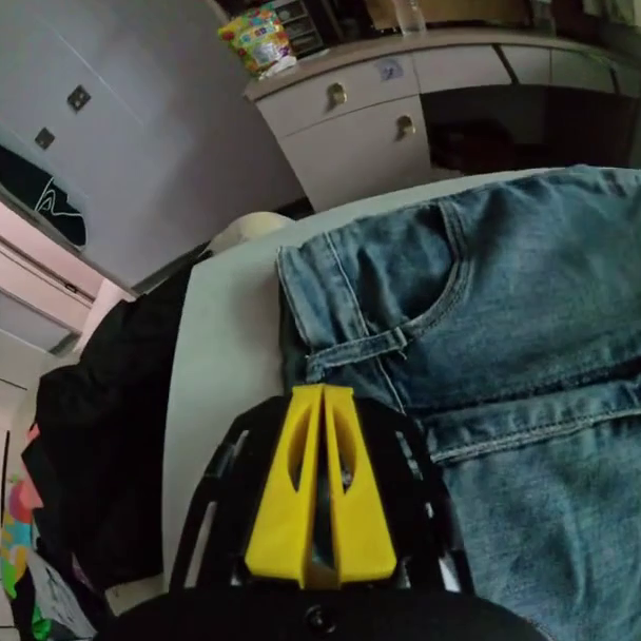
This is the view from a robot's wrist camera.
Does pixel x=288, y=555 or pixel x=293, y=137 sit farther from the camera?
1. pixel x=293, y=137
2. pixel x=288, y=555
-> 1
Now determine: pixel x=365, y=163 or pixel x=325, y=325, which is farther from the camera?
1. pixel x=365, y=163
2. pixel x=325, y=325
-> 1
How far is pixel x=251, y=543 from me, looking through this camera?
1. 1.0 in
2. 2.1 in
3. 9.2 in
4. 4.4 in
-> 2
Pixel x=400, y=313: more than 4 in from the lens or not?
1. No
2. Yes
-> 2
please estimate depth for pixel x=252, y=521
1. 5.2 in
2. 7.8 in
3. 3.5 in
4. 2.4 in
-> 4
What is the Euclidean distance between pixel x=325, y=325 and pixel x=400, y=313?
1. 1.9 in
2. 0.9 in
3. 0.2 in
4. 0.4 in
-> 1
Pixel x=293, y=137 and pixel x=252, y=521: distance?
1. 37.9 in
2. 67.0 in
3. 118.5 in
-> 1
